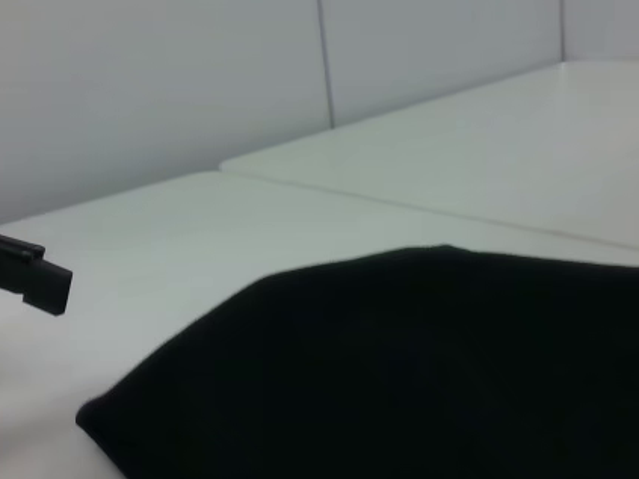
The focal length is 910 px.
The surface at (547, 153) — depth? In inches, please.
around 31.7 inches
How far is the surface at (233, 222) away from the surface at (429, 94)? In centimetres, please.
around 49.6 centimetres
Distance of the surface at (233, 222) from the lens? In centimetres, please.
around 71.4 centimetres
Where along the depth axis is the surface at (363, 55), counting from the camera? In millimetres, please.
around 1061 millimetres
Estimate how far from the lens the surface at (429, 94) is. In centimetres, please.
around 113.4 centimetres
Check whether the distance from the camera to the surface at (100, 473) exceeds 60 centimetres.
no
